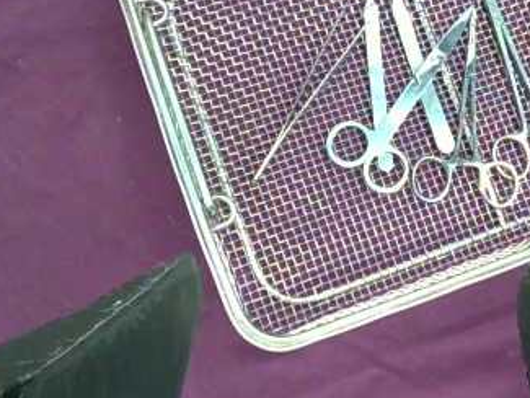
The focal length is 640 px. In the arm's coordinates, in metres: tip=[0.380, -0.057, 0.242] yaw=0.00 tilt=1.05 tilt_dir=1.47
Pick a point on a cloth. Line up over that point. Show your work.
Cloth: at (17, 193)
Spot straight below the gripper: (295, 293)
Error right in the picture: about -0.158 m
Error up in the picture: about 0.055 m
Picture right, in the arm's axes = (cos(yaw), sin(yaw)) = (cos(0.00), sin(0.00)) = (1.000, 0.000)
Picture up, in the arm's axes = (-sin(yaw), cos(yaw)) = (0.000, 1.000)
Move = error right * picture right + error up * picture up = -0.158 * (1.000, 0.000) + 0.055 * (0.000, 1.000) = (-0.158, 0.055) m
Goal = tip + move = (0.380, -0.057) + (-0.158, 0.055) = (0.222, -0.002) m
Length of the move = sqrt((-0.158)^2 + 0.055^2) = 0.167 m
Lined up already (within 0.02 m)? 0.167 >= 0.02, so no
